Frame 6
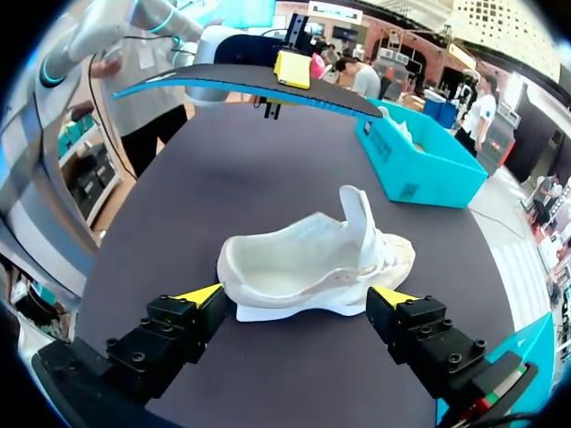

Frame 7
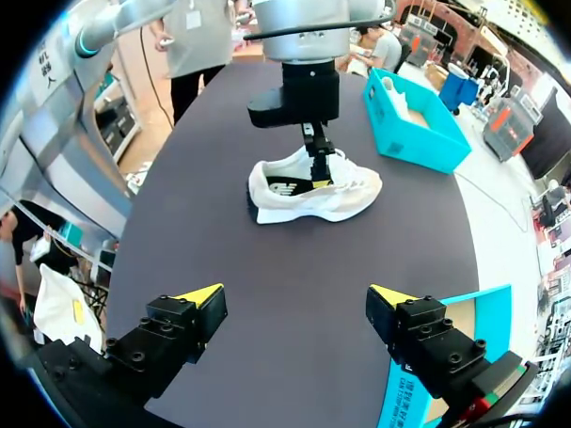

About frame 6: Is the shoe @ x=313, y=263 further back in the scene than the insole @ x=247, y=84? Yes.
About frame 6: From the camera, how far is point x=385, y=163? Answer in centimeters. 43.1 centimeters.
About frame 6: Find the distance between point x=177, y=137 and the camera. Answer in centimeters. 57.5 centimeters.
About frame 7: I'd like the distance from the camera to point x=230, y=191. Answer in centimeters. 43.4 centimeters.
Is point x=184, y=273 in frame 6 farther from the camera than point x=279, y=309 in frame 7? No.
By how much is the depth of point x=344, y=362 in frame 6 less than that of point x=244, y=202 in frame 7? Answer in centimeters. 22.1 centimeters.
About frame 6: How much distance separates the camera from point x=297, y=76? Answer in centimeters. 11.4 centimeters.
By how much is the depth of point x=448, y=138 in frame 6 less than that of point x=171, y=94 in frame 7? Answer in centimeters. 40.9 centimeters.
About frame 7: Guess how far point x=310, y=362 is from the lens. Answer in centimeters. 28.4 centimeters.
